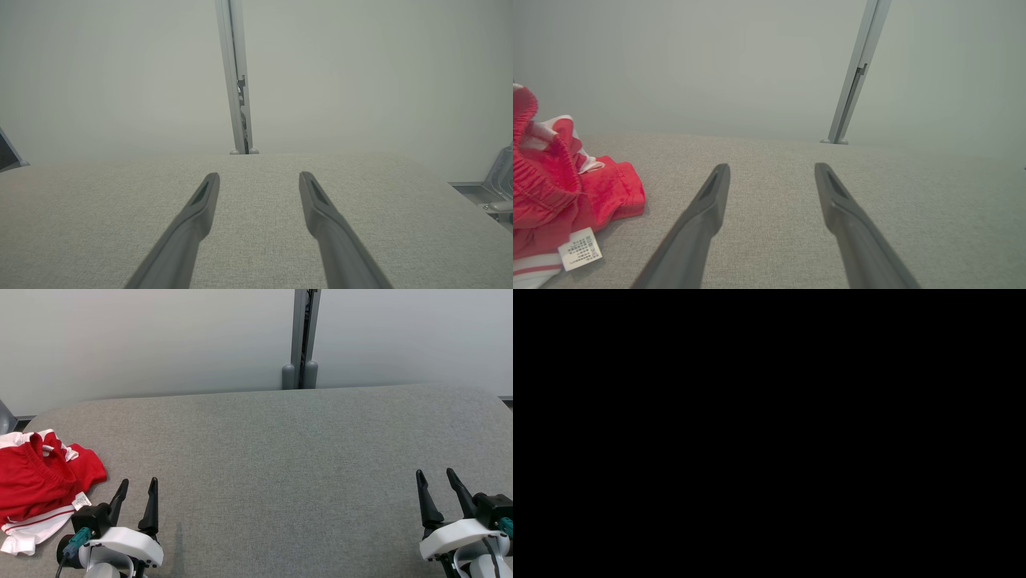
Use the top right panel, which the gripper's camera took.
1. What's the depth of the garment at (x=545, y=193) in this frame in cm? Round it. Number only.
14
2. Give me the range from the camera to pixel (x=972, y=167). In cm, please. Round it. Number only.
44
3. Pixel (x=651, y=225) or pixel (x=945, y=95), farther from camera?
pixel (x=945, y=95)
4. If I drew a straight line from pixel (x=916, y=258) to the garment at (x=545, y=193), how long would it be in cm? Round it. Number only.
33
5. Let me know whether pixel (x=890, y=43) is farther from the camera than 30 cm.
Yes
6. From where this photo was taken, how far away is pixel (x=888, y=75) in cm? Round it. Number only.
68
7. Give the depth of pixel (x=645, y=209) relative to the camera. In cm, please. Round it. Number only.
24
